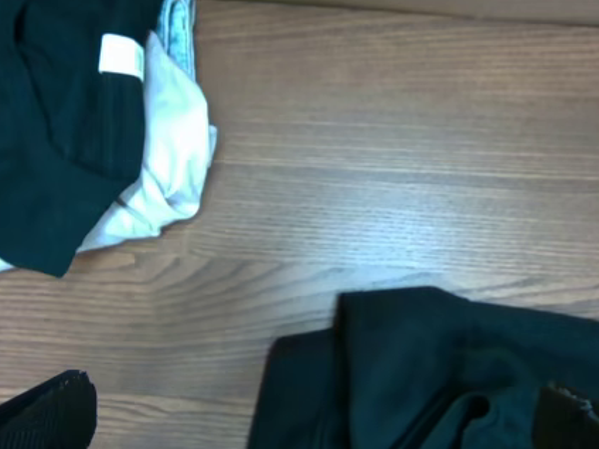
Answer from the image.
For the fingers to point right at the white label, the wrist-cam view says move up.
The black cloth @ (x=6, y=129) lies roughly three hundred twenty-eight millimetres from the fingertips.
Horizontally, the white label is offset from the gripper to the left.
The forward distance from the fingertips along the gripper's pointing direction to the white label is two hundred seventy-nine millimetres.
